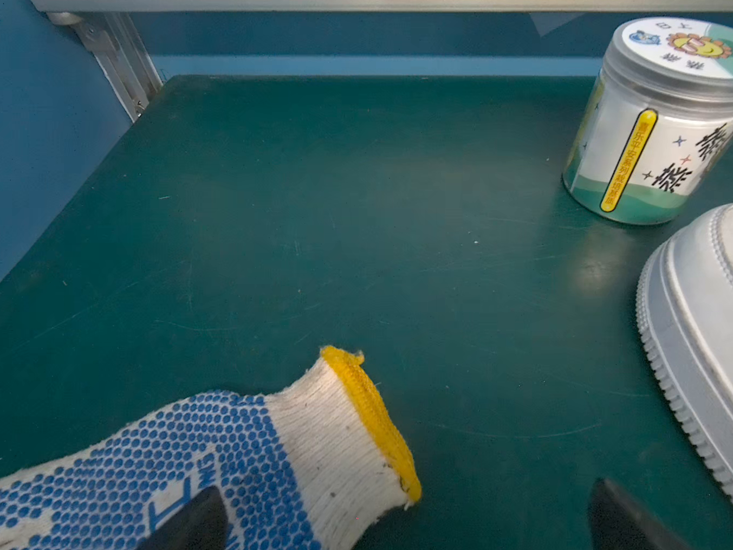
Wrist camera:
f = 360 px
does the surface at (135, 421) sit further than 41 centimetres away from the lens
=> no
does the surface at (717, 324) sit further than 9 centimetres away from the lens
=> yes
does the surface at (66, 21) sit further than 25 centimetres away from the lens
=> yes
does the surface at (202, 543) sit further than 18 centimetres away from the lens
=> no
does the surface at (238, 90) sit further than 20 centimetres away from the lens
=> yes
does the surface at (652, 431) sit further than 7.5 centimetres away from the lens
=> yes
